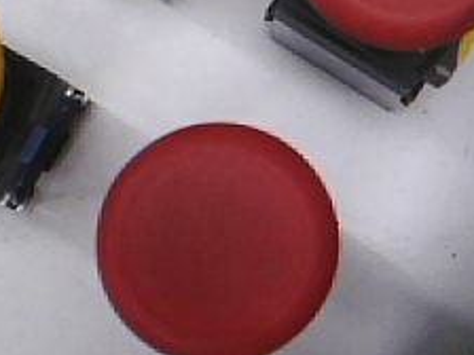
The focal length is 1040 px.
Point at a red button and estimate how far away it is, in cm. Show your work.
Location: (219, 225)
Edges: (98, 245), (337, 245)
Size in pixels = 337 − 98 = 239 px
Physical size ≈ 3.7 cm
Depth = focal length × physical size ÷ size in pixels = 1040 × 3.7 ÷ 239 = 16.1 cm
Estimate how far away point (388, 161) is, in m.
0.238
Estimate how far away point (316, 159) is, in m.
0.238
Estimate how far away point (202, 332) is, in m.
0.160
